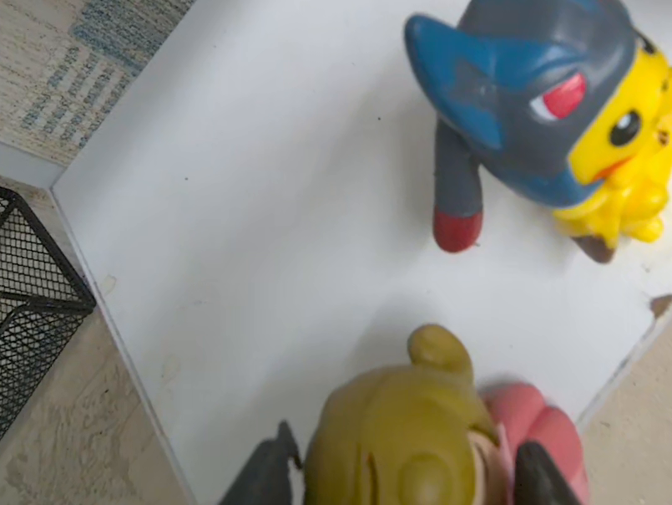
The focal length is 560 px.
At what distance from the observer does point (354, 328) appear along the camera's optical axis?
153mm

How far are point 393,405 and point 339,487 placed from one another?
13 millimetres

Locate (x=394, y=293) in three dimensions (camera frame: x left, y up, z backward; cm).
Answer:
(-1.6, -0.9, -14.8)

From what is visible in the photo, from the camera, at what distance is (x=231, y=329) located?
175 millimetres

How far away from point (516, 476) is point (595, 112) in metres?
0.055

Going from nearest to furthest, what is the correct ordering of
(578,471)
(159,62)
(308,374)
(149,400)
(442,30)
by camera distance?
(442,30) → (578,471) → (308,374) → (149,400) → (159,62)

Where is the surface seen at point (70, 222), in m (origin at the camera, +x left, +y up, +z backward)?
(0.100, 0.013, -0.231)

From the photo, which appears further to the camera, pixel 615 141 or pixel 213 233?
pixel 213 233

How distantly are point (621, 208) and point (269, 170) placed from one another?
0.367 ft

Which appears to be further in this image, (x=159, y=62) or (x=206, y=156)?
(x=159, y=62)

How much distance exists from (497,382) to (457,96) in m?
0.073

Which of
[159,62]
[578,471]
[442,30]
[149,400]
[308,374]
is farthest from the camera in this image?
[159,62]

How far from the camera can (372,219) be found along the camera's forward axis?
0.512ft

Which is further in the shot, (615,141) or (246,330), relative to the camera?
(246,330)

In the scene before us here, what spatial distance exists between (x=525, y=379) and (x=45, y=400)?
44.6cm

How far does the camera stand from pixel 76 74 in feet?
1.381

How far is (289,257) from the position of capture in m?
0.169

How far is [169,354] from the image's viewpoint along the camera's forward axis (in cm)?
18.7

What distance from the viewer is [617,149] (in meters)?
0.085

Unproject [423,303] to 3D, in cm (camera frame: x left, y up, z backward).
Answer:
(-2.2, -1.1, -14.3)

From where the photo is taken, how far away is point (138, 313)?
0.653 ft

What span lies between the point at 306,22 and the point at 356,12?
0.065ft

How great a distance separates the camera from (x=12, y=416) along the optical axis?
19.40 inches
